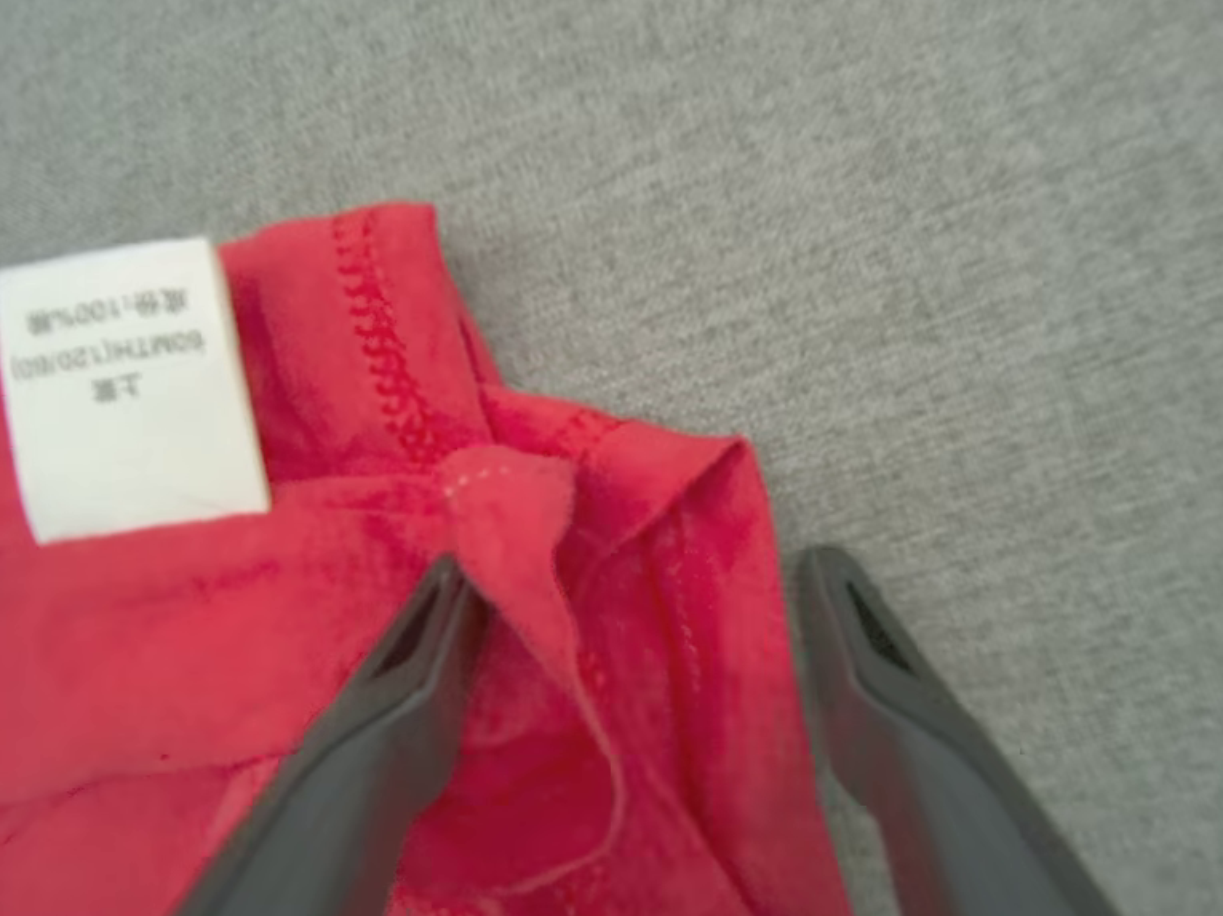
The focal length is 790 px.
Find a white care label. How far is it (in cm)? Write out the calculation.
Location: (128, 387)
Opposite edges: (103, 250), (149, 526)
Span in pixels = √((149 − 103)² + (526 − 250)²) = 280 px
Real span ≈ 3.4 cm
Distance = focal length × real span ÷ span in pixels = 790 × 3.4 ÷ 280 = 9.6 cm
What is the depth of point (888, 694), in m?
0.078
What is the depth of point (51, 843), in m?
0.113
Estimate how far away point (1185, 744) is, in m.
0.083
